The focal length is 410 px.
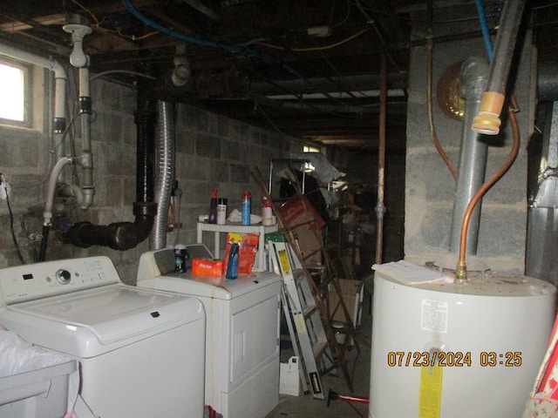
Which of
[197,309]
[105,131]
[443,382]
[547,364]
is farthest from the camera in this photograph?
[105,131]

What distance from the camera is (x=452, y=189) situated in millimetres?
1905

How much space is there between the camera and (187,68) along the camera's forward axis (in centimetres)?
251

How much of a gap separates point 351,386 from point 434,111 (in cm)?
226

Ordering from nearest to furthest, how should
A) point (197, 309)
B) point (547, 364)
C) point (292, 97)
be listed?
point (547, 364), point (197, 309), point (292, 97)

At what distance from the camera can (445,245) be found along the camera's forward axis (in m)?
1.92

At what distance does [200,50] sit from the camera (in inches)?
95.4

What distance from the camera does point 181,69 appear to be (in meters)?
2.50

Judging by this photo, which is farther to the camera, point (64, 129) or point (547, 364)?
point (64, 129)

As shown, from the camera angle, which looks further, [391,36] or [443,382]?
[391,36]

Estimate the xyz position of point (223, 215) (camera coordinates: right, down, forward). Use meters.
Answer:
(-0.42, 0.05, 3.09)

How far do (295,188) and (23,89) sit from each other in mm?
2776

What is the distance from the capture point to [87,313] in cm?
175

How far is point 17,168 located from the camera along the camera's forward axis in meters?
2.22

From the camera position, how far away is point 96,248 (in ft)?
8.86

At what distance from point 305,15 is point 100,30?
1.10 meters

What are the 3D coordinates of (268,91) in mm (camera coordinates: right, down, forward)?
(-89, -960, 3311)

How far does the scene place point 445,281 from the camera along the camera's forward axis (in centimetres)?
148

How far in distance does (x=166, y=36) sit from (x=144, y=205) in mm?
1113

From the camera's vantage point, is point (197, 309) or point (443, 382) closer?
point (443, 382)

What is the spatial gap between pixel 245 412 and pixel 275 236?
1.27 metres

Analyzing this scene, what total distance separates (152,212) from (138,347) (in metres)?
1.30

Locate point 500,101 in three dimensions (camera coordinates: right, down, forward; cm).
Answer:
(66, -32, 121)
